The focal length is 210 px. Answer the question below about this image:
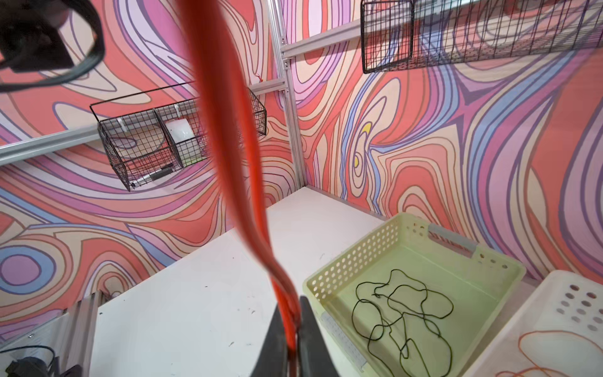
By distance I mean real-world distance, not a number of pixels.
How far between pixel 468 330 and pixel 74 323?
82.7cm

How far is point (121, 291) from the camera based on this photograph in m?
0.622

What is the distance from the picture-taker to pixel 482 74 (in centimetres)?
37.1

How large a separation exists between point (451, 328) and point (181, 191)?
0.707 meters

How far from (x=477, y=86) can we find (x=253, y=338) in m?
0.598

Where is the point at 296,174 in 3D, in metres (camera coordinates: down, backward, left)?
(-0.053, -0.894, -0.027)

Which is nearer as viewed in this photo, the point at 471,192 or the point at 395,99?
the point at 471,192

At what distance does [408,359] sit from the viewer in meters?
0.321

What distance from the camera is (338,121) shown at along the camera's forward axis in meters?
0.663

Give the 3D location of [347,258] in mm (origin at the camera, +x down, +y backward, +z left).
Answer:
(134, -424, -116)

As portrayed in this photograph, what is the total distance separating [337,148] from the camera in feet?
2.328

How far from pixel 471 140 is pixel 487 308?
28.5 centimetres

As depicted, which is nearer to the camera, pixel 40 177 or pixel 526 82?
pixel 526 82

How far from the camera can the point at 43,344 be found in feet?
1.546

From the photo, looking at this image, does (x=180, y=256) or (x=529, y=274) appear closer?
(x=529, y=274)

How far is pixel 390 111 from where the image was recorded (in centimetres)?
52.4

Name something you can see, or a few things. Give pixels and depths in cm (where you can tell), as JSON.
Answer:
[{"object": "green basket", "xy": [358, 255], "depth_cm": 44.1}, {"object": "dark cable", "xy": [402, 311]}, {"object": "orange cable", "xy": [241, 162]}]

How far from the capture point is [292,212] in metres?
0.723
